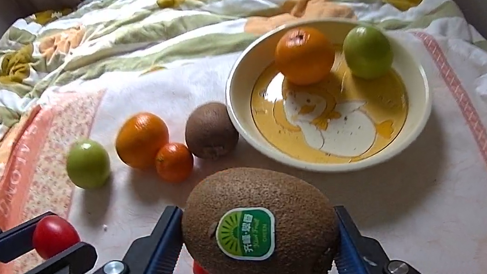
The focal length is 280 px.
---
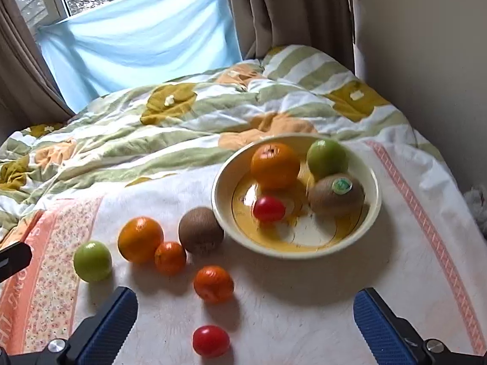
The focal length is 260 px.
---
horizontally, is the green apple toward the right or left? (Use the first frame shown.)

left

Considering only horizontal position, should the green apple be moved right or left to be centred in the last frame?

left

